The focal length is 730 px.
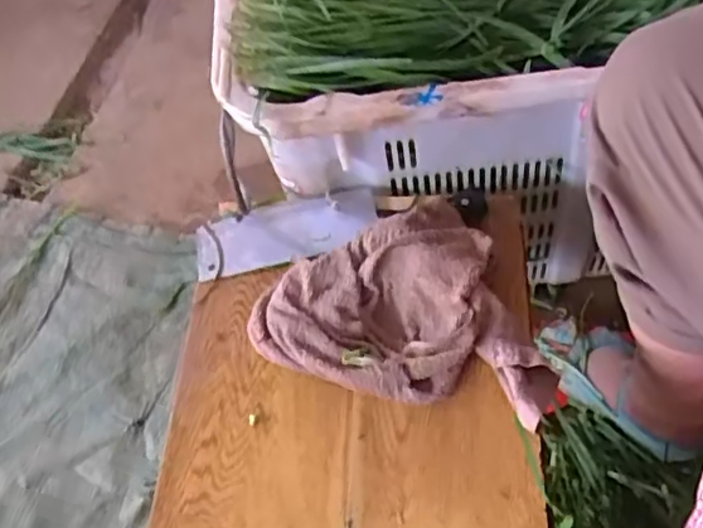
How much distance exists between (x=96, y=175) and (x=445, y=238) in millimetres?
749

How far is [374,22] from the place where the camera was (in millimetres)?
700

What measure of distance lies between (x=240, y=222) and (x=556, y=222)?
336 millimetres

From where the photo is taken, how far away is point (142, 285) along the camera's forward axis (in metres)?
1.046

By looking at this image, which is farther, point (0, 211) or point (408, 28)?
point (0, 211)

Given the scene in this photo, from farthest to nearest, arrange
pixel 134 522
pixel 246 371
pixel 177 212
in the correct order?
1. pixel 177 212
2. pixel 134 522
3. pixel 246 371

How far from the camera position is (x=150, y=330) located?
999mm

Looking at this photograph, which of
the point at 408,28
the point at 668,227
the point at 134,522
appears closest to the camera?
the point at 668,227

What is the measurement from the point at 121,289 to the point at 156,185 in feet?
0.591

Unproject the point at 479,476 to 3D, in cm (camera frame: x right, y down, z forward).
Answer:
(9.8, 16.3, 54.6)

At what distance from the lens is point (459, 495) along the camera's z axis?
21.15 inches

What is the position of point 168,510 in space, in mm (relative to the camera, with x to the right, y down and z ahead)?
(-140, 190, 567)

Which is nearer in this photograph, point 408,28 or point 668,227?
point 668,227

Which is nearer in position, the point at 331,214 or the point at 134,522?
the point at 331,214

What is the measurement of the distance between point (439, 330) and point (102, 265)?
61.5 centimetres

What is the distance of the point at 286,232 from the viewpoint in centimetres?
72.9

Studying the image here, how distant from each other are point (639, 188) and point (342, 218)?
1.065ft

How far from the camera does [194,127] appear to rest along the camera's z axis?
117.7cm

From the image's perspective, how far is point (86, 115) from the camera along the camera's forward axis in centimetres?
137.7

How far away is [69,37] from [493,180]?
3.516 feet

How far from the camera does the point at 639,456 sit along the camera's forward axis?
2.428ft

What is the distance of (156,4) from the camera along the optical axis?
5.116ft

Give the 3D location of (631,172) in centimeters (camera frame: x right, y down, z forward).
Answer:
(18.0, -5.9, 46.5)
